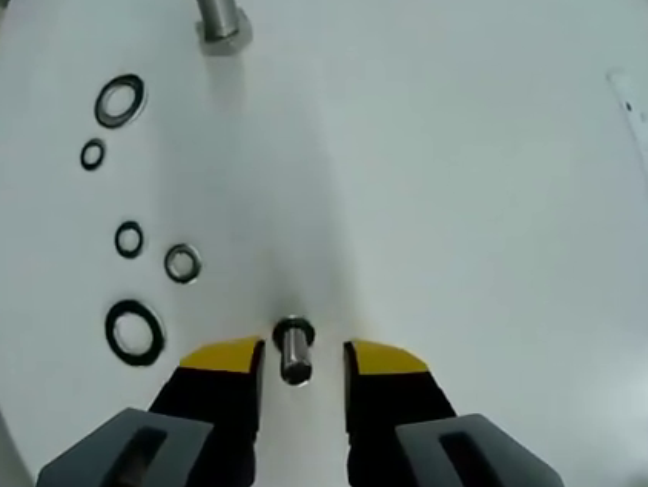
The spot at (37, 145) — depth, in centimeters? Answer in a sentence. The distance from the camera to the spot at (37, 145) is 13.8 centimeters.
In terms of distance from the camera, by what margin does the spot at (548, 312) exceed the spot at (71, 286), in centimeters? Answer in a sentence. Along the optical axis, the spot at (548, 312) is offset behind the spot at (71, 286) by 2.6 centimeters.
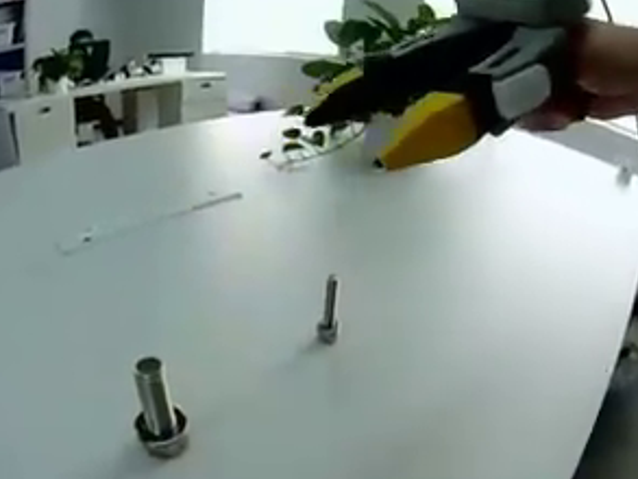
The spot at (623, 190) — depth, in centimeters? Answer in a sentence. The distance from the camera to the spot at (623, 190) is 125.1 centimeters.
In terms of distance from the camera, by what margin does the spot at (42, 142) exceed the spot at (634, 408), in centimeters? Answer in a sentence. Along the optical axis, the spot at (42, 142) is offset behind the spot at (634, 408) by 177.1 centimeters.
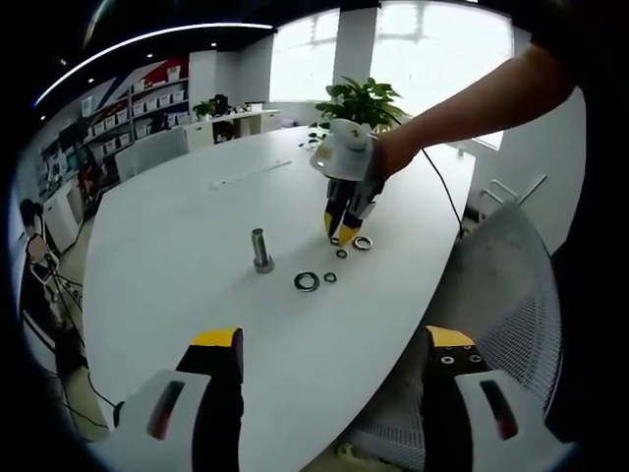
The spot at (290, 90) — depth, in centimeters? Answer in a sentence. The distance from the camera to the spot at (290, 90) is 285.2 centimeters.
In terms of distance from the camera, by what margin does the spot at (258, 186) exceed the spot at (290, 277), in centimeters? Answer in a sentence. Along the optical axis, the spot at (258, 186) is offset behind the spot at (290, 277) by 23.0 centimeters.
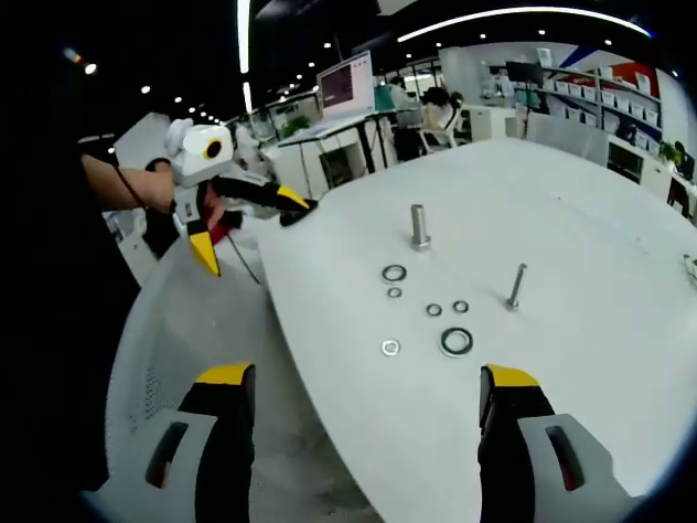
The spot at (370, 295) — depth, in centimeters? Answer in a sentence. The distance from the camera to the spot at (370, 295) is 26.9 centimeters.
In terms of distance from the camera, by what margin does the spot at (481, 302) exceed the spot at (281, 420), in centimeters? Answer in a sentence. Along the optical axis, the spot at (481, 302) is offset behind the spot at (281, 420) by 4.9 centimeters.
